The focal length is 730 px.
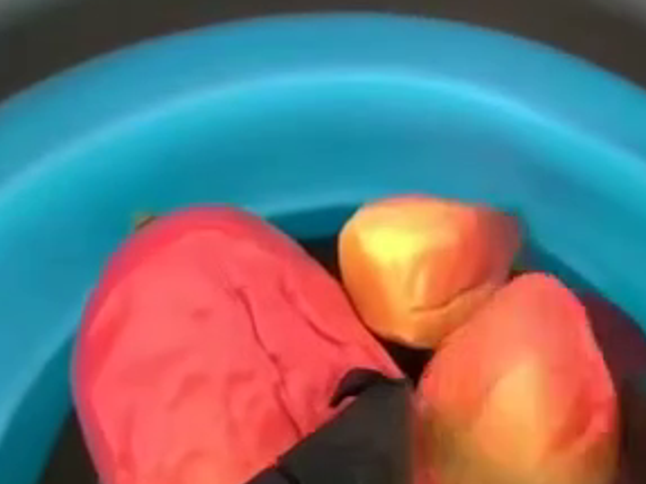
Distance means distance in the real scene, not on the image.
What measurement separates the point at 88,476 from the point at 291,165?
8.2 cm

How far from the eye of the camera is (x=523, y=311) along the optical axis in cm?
9.9

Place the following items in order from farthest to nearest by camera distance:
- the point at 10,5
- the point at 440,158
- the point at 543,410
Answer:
1. the point at 440,158
2. the point at 10,5
3. the point at 543,410

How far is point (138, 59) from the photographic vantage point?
0.12 metres

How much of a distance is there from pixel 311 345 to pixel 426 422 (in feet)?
0.08

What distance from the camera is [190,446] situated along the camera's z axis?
4.39 inches

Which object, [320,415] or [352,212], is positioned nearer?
[320,415]

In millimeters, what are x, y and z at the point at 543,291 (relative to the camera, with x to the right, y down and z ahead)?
(32, 7, 101)

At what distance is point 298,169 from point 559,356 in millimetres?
66

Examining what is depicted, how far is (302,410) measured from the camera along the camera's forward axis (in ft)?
0.36

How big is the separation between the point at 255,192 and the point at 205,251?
0.98 inches

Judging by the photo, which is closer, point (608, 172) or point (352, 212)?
point (608, 172)

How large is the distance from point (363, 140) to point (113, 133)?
43 mm

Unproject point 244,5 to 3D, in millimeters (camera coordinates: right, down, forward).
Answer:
(-12, -37, 120)

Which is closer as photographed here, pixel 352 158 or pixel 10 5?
pixel 10 5

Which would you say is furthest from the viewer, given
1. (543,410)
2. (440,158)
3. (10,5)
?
(440,158)

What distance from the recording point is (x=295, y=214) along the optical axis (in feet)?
0.48

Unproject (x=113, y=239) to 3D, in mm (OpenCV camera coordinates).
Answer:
(-37, 0, 141)

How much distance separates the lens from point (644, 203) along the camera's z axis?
11.9 cm

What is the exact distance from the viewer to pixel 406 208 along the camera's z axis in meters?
0.13

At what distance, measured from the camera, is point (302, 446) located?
0.262ft

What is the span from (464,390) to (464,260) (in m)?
0.04

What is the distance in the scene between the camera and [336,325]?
11.9 cm
